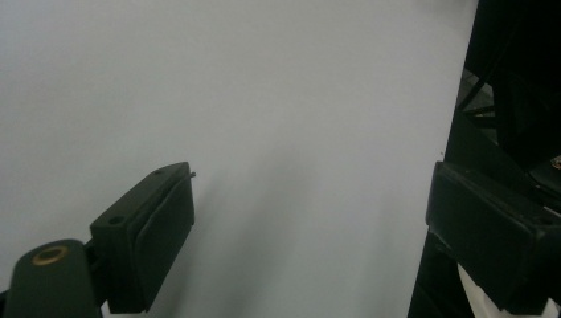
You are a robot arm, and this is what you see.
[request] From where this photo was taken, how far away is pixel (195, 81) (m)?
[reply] 0.15 m
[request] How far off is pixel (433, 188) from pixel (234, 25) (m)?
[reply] 0.15 m
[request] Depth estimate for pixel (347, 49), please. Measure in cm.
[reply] 20 cm
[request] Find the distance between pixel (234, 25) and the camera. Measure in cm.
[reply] 18 cm
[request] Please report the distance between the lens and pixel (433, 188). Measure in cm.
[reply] 9 cm
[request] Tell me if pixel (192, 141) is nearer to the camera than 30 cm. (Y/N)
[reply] Y
